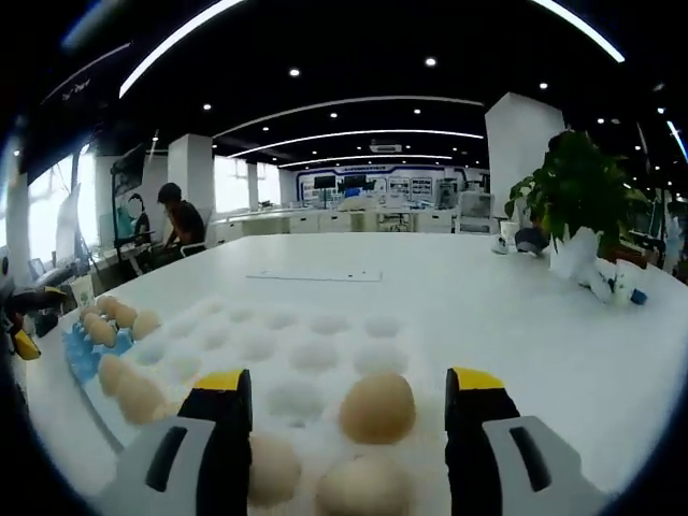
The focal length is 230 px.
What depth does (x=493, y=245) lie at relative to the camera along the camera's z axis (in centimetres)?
58.6

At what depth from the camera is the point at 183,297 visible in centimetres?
36.1

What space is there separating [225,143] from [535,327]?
20.223 ft

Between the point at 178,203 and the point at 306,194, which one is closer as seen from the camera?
the point at 178,203

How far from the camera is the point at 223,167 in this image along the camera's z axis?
5.004 m

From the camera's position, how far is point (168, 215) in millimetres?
1543

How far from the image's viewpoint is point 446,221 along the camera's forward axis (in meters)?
2.384

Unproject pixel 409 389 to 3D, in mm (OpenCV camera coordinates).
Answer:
(32, 64, 102)

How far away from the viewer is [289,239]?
911mm

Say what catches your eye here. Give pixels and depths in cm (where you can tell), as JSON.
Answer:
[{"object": "potted plant", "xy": [581, 183]}, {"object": "person", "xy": [176, 220], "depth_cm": 158.2}, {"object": "white tray", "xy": [313, 324], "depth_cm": 21.7}, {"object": "long white table", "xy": [536, 324], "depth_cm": 21.7}]

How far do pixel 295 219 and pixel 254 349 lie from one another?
2720 mm

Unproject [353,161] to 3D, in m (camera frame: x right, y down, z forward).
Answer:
(0.139, -2.861, 5.733)

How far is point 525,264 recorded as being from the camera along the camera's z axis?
44.2cm

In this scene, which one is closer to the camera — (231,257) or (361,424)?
(361,424)

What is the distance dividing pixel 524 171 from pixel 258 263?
10.476ft

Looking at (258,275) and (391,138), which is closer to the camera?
(258,275)

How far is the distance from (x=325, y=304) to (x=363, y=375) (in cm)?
18.9

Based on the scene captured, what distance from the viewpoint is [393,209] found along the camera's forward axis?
109.10 inches
